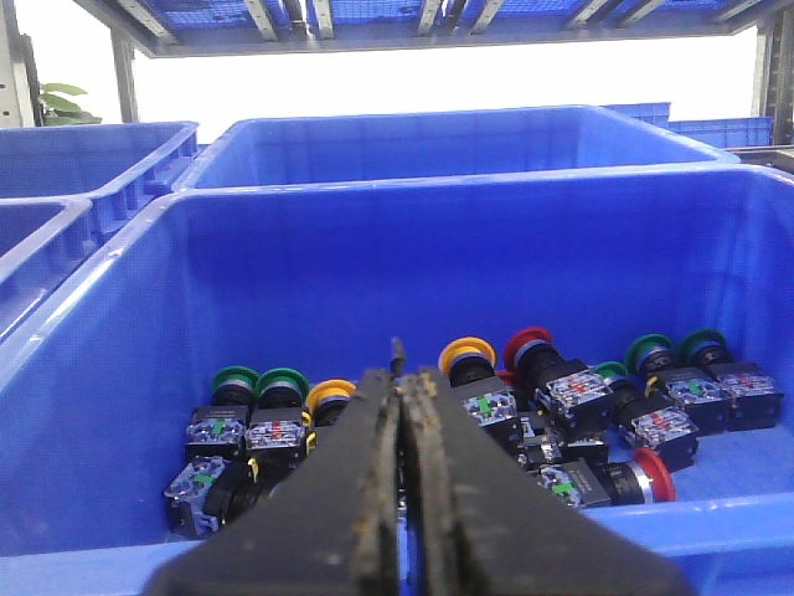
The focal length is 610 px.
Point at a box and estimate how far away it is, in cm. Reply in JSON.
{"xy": [527, 139], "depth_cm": 74.1}
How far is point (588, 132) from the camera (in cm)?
71.1
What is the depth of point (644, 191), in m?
0.438
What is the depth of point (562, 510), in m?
0.067
